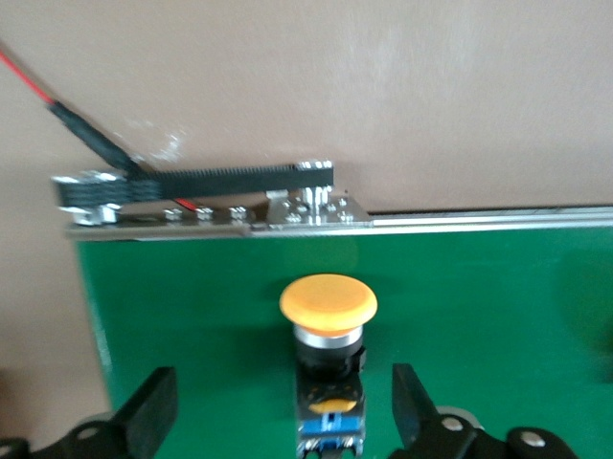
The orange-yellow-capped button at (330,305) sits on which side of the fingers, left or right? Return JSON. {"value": "right"}
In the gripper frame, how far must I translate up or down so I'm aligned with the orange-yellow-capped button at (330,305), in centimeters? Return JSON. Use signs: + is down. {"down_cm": -3.2}
